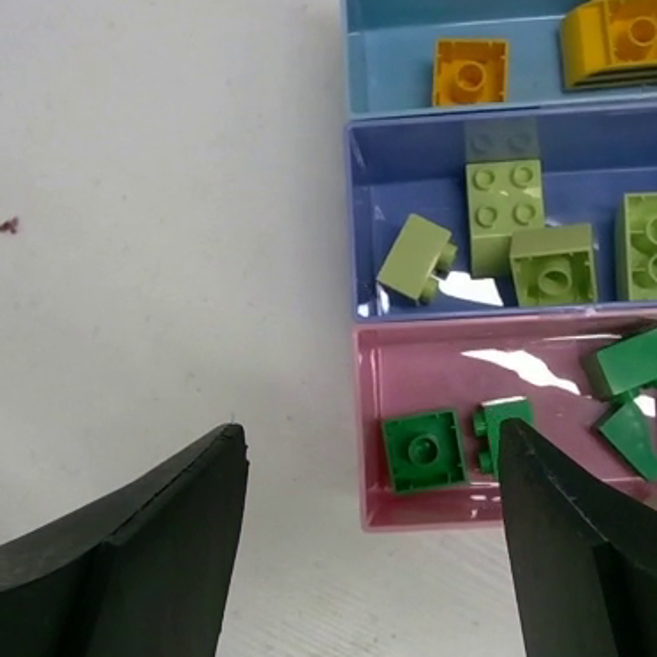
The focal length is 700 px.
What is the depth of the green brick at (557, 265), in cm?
27.0
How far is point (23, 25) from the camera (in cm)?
34.2
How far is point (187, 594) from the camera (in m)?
0.11
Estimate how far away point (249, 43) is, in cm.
33.4
